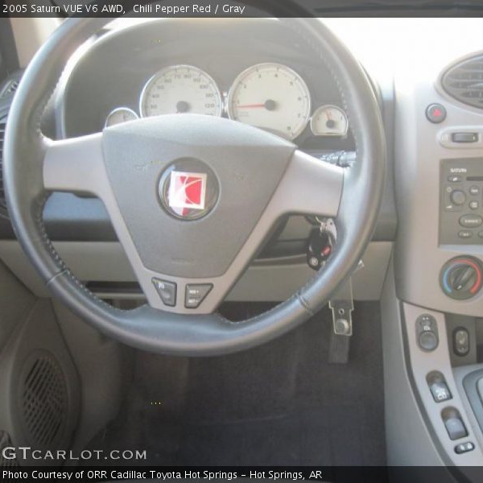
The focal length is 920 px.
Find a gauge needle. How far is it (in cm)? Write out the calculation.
Position in the image: (264, 105)
Edge pixels: (237, 106), (276, 104)
Size in pixels = √((276 - 237)² + (106 - 104)²) = 39 px
Real size ≈ 5.0 cm
Depth = focal length · real size / size in pixels = 920 · 5.0 / 39 = 117.9 cm
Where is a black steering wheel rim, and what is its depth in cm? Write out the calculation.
Position in the image: (151, 318)
Edge pixels: (10, 202), (377, 212)
Size in pixels = √((377 - 10)² + (212 - 202)²) = 367 px
Real size ≈ 38.1 cm
Depth = focal length · real size / size in pixels = 920 · 38.1 / 367 = 95.5 cm
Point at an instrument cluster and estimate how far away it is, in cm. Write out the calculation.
Position in the image: (240, 101)
Edge pixels: (112, 110), (344, 113)
Size in pixels = √((344 - 112)² + (113 - 110)²) = 232 px
Real size ≈ 29.5 cm
Depth = focal length · real size / size in pixels = 920 · 29.5 / 232 = 117.0 cm
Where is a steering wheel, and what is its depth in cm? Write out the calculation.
Position in the image: (190, 201)
Edge pixels: (6, 195), (377, 211)
Size in pixels = √((377 - 6)² + (211 - 195)²) = 371 px
Real size ≈ 38.8 cm
Depth = focal length · real size / size in pixels = 920 · 38.8 / 371 = 96.2 cm
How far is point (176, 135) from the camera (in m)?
0.96
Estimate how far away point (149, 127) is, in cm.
96.8
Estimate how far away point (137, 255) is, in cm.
98.2
